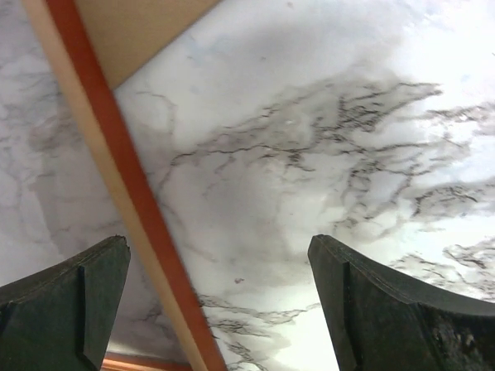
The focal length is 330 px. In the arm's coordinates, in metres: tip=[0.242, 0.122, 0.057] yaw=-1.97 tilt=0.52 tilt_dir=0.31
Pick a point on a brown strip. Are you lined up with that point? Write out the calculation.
Brown strip: at (54, 18)
Where the gripper would land: (249, 200)
Error right in the picture: about -0.086 m
Error up in the picture: about 0.094 m
Picture right, in the arm's axes = (cos(yaw), sin(yaw)) = (cos(-1.97), sin(-1.97)) = (-0.389, -0.921)
Picture up, in the arm's axes = (-sin(yaw), cos(yaw)) = (0.921, -0.389)
Move = error right * picture right + error up * picture up = -0.086 * (-0.389, -0.921) + 0.094 * (0.921, -0.389) = (0.120, 0.043) m
New position = tip + move = (0.242, 0.122) + (0.120, 0.043) = (0.362, 0.165) m
Distance to move = sqrt(0.120^2 + 0.043^2) = 0.127 m
Lined up (within 0.02 m)? 0.127 >= 0.02, so no
